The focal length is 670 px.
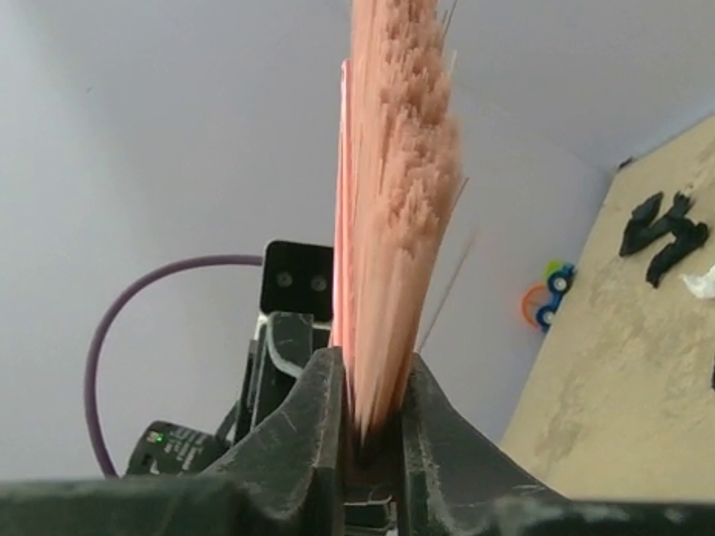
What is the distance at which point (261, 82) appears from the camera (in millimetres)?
920

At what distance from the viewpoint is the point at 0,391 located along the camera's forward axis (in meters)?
0.778

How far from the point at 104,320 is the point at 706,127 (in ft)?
2.425

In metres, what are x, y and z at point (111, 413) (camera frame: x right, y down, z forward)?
(-0.292, 0.174, 0.803)

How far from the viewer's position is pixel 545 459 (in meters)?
0.699

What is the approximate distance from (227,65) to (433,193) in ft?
2.905

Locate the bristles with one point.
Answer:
[393, 139]

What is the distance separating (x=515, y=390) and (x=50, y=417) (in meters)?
0.588

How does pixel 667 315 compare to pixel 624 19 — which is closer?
pixel 667 315

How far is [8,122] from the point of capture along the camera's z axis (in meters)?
0.842

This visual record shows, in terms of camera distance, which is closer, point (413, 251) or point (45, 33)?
point (413, 251)

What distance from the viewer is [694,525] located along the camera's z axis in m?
0.033

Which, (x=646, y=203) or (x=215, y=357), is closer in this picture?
(x=646, y=203)

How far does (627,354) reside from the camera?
2.149ft

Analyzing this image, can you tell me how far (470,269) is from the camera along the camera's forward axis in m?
0.942

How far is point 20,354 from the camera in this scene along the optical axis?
790 mm

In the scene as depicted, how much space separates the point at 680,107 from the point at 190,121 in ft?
2.030

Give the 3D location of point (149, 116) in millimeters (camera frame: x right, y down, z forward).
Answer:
(-268, -195, 879)
